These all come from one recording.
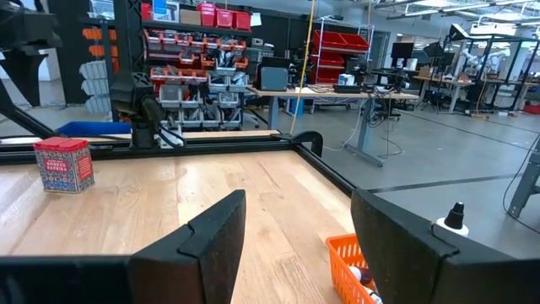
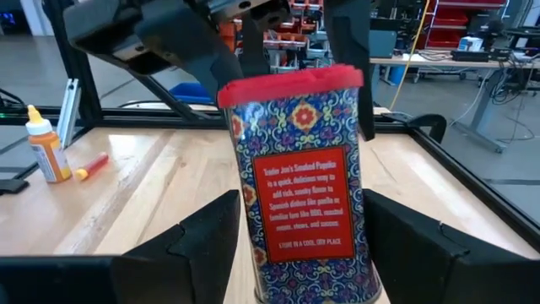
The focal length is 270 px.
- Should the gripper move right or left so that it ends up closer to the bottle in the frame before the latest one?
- Right.
